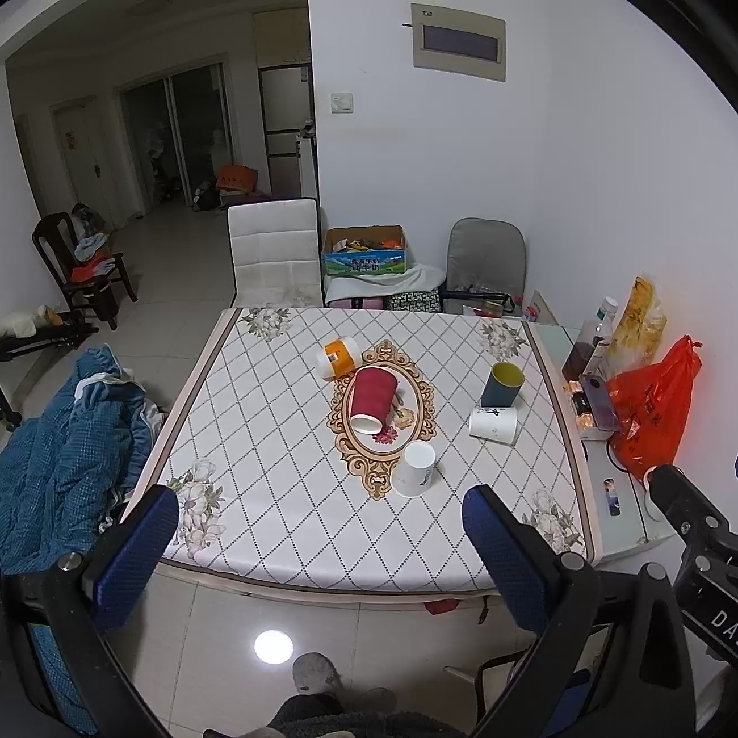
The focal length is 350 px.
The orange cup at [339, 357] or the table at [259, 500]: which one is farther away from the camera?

the orange cup

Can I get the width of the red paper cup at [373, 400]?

0.081 metres

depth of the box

1.411 metres

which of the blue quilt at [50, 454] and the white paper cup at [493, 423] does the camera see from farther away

the blue quilt

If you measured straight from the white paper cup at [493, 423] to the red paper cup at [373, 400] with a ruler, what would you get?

0.242 metres

